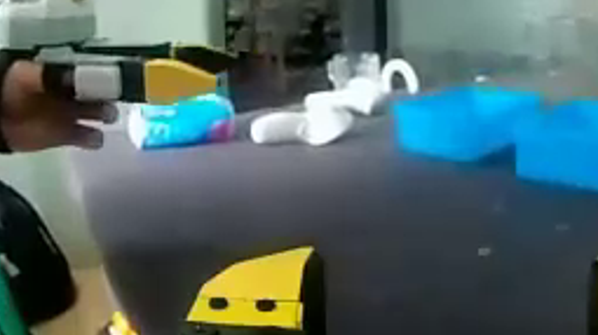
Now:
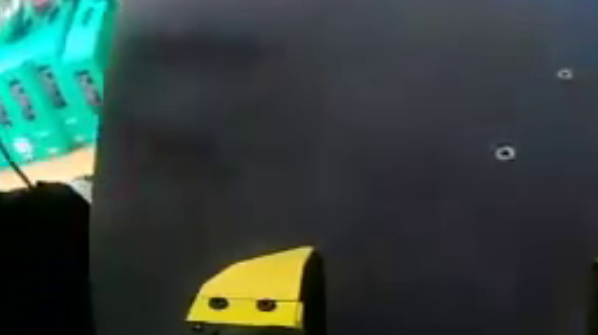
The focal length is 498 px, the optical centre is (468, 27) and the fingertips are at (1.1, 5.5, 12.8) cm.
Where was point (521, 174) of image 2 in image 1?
[496, 258]
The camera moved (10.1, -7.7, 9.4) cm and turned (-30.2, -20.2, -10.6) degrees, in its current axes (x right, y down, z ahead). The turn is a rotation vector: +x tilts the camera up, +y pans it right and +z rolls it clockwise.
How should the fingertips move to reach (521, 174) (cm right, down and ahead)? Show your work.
Same point in image 1: (496, 258)
Lens distortion: too large to triangulate
Depth by eye ≈ 24.2 cm
Right of the camera ≈ 2.7 cm
Down from the camera ≈ 7.4 cm
Offset = (right, down, depth) - fingertips = (2.7, 7.4, 24.2) - (1.1, 5.5, 12.8) = (1.6, 1.9, 11.4) cm
Is that point where the fingertips would close? no
